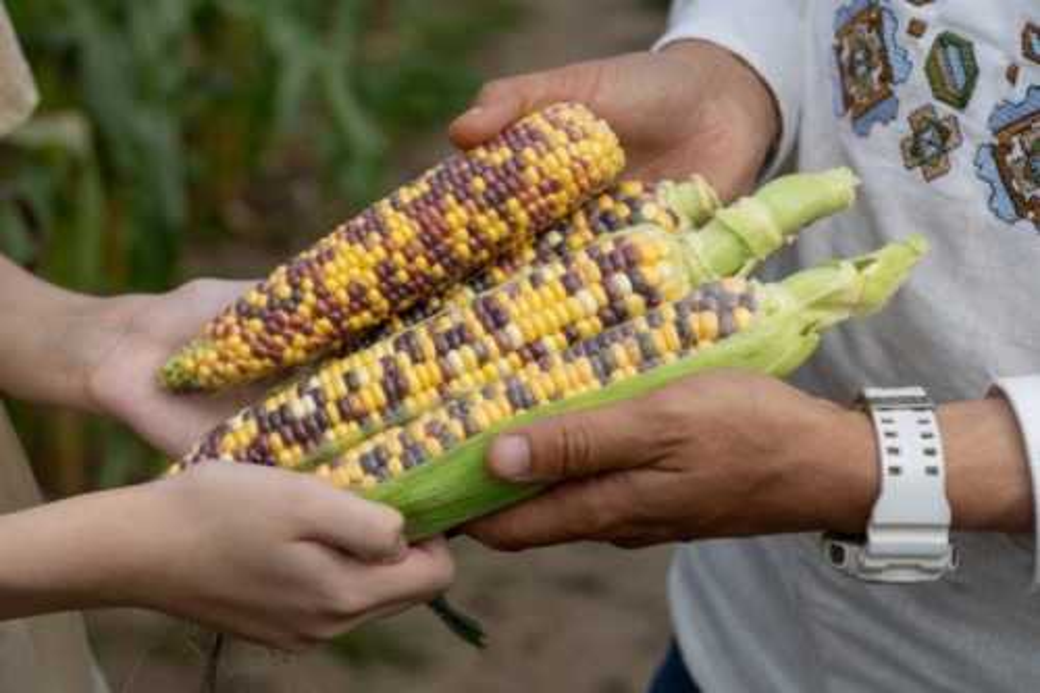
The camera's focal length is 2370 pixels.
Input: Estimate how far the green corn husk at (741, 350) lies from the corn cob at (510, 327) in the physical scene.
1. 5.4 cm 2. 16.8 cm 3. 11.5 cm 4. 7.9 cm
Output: 4. 7.9 cm
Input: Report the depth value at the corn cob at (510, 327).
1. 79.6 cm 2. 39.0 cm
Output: 1. 79.6 cm
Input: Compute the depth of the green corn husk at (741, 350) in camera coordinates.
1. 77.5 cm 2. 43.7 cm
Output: 1. 77.5 cm
